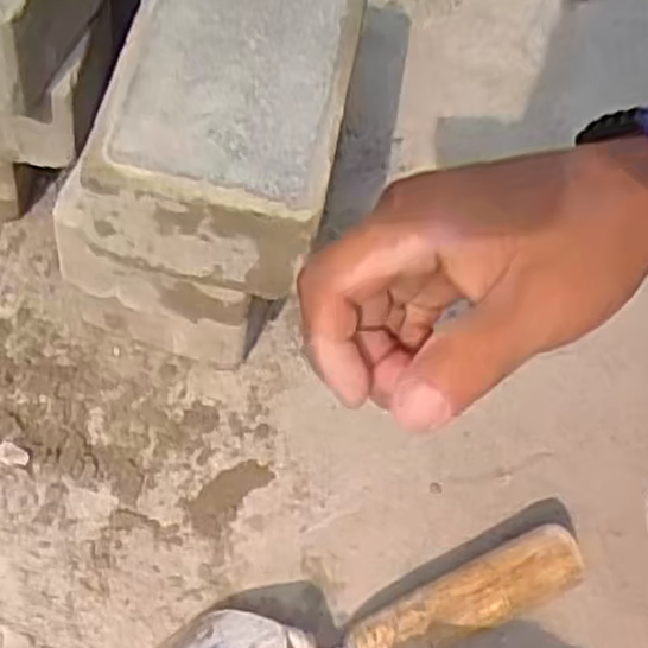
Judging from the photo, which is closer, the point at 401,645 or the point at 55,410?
the point at 401,645

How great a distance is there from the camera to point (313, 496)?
52.2 cm

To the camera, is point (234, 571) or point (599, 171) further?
point (234, 571)

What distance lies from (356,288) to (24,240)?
1.170 ft

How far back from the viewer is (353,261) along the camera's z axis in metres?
0.29

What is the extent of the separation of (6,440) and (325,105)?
0.825ft

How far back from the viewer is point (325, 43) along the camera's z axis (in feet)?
1.47

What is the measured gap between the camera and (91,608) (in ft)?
1.55

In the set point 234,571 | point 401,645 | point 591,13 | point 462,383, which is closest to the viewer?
point 462,383

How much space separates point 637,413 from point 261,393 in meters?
0.22

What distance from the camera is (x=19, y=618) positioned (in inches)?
18.19

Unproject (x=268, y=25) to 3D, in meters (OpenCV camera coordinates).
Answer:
(-0.026, -0.136, 0.447)

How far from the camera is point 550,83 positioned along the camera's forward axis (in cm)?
72.9

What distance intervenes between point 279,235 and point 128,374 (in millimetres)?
189

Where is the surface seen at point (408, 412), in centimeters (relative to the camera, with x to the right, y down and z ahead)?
(2.6, 2.7, 28.9)

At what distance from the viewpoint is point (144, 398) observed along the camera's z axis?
545 millimetres

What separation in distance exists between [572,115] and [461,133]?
107mm

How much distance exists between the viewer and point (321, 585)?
1.618 feet

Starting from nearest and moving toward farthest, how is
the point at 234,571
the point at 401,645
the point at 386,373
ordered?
the point at 386,373 < the point at 401,645 < the point at 234,571

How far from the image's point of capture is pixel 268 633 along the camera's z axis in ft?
1.43

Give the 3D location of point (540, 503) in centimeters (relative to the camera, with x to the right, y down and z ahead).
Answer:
(12.1, 10.1, 52.9)

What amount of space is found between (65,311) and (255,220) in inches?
8.27

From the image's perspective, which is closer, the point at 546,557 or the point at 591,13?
the point at 546,557
